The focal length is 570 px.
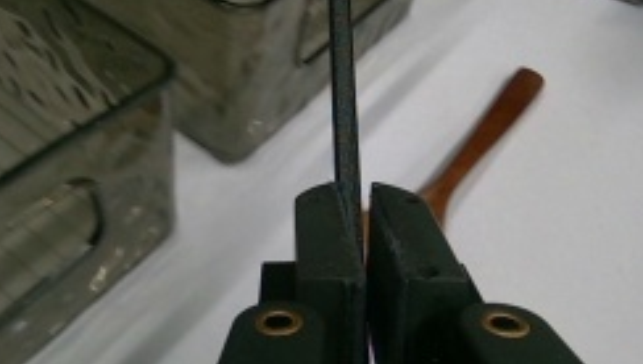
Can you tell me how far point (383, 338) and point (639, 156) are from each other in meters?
0.243

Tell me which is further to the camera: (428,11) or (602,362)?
(428,11)

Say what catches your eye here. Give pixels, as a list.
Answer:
- thin black stick (341,64)

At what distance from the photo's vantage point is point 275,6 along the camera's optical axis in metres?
0.183

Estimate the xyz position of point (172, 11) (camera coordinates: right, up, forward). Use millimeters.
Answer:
(-50, 56, 190)

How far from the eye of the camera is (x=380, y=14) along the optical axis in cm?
27.6

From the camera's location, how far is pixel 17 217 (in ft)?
0.442

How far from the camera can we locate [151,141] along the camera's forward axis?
0.163m

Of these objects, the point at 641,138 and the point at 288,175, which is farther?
the point at 641,138

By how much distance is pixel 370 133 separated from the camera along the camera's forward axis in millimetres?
262

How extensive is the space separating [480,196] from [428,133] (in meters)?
0.040

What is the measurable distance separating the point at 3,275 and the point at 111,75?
78 millimetres

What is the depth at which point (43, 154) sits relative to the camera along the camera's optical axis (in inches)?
5.18

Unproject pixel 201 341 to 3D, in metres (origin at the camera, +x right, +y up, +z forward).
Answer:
(-0.040, -0.054, 0.190)

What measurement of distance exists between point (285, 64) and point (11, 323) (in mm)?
126

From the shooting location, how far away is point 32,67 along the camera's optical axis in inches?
8.29

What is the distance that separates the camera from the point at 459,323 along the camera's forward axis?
73 millimetres

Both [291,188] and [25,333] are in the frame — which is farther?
[291,188]
